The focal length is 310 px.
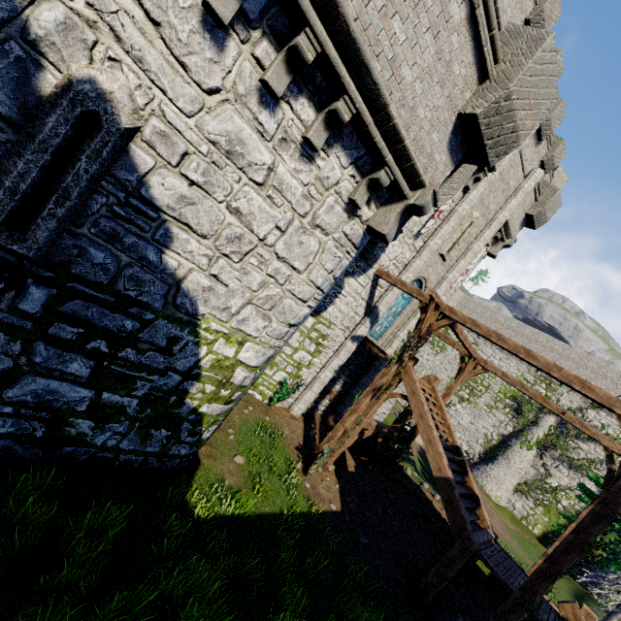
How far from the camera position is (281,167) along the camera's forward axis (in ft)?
17.2

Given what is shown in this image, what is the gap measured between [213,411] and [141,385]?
1.82 meters

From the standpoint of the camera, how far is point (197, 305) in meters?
5.62

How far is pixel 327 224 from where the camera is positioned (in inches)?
246

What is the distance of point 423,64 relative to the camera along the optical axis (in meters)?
5.13

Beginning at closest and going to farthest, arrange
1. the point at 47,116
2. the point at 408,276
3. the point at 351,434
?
the point at 47,116
the point at 351,434
the point at 408,276

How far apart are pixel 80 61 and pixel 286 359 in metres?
11.4

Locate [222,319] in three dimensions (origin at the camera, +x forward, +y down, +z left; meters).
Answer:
(6.03, 0.18, 1.71)

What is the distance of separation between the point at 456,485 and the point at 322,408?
691 cm

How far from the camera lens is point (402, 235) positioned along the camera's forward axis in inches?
527

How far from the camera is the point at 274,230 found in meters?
5.70

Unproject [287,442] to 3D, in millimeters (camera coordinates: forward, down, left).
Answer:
(12227, 5215, 898)

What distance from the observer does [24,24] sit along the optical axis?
10.5ft

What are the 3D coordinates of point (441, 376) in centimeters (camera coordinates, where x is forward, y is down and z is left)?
(3744, 801, -1574)

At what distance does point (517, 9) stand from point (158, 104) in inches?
769

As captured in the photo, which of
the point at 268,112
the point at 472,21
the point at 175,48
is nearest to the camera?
the point at 175,48

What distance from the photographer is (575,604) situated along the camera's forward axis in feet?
30.2

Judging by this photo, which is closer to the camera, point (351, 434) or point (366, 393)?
point (366, 393)

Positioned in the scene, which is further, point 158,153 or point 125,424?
point 125,424

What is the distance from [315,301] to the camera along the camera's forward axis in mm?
7285

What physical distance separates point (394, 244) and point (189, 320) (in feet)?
33.3

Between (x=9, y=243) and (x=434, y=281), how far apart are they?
16.0 metres

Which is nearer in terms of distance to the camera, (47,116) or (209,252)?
(47,116)
